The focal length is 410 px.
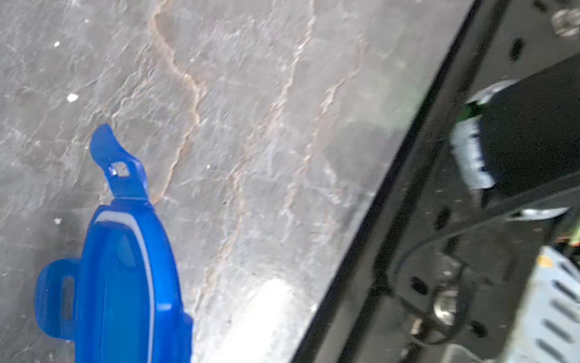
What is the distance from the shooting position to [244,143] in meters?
0.214

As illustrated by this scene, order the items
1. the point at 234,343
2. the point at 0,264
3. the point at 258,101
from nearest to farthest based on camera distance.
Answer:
1. the point at 0,264
2. the point at 234,343
3. the point at 258,101

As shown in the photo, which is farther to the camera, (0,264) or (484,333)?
(484,333)

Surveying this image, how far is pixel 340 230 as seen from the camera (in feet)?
0.740

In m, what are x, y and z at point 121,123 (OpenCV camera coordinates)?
(-0.083, -0.027, 0.189)

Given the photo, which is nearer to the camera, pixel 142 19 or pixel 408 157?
pixel 142 19

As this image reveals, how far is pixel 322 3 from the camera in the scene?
0.248 meters

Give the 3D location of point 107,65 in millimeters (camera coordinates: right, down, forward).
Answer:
(-92, -55, 192)

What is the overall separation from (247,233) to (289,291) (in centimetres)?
3.3

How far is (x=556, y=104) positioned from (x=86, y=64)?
0.213 metres

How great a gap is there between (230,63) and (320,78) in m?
0.051

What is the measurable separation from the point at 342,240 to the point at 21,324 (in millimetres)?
160

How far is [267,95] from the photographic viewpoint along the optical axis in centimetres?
22.3

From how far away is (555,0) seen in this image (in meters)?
0.307

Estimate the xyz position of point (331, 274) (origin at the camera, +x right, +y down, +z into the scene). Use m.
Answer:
(0.018, 0.044, 0.219)

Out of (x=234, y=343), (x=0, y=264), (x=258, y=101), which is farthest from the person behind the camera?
(x=258, y=101)

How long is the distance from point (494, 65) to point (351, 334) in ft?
0.536

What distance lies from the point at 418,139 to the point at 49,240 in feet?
0.662

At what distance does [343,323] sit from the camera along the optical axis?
0.216 meters

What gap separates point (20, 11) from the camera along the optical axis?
17.9cm

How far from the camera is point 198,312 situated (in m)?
0.189

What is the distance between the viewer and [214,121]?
20.9 centimetres

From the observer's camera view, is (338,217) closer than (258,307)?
No
